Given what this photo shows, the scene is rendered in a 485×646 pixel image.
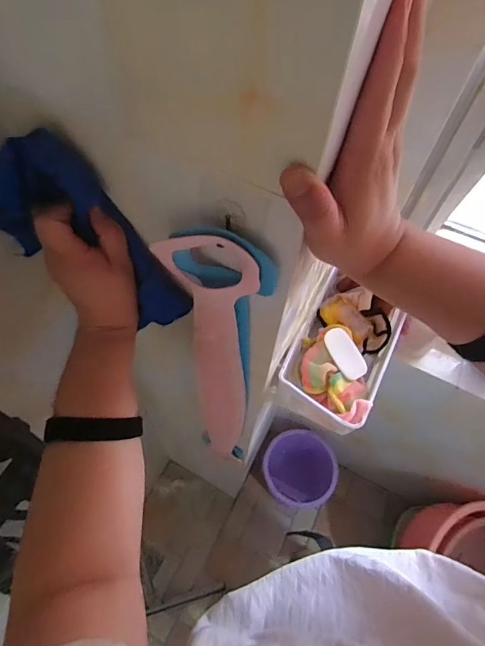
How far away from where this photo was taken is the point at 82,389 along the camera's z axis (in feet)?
1.307

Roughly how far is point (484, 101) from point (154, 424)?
1538 mm

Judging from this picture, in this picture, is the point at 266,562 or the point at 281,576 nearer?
the point at 281,576

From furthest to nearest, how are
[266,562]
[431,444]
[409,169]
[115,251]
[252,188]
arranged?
1. [266,562]
2. [431,444]
3. [409,169]
4. [115,251]
5. [252,188]

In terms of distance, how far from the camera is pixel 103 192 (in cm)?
35.7

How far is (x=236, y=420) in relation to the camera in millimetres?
658

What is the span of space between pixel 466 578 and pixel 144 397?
143.8 centimetres

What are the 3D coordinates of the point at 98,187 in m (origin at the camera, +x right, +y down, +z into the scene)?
(-0.131, -0.124, 0.353)

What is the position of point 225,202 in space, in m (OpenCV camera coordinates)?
(-0.012, -0.090, 0.287)

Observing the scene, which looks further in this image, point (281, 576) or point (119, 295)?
point (281, 576)

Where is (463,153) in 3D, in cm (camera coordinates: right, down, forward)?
(34.7, -26.9, 60.3)

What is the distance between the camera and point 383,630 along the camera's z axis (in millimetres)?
343

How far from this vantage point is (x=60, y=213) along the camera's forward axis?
343mm

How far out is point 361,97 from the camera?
0.745ft

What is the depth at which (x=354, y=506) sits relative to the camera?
1.662 m

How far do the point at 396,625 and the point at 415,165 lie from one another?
524 millimetres

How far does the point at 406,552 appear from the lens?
0.475 metres

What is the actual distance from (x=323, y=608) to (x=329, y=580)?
0.118 ft

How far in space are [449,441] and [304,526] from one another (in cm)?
73.7

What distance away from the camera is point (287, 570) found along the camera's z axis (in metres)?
0.473

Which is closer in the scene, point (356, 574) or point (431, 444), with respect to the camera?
point (356, 574)

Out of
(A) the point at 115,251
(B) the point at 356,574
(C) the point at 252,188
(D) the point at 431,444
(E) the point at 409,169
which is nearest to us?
(C) the point at 252,188
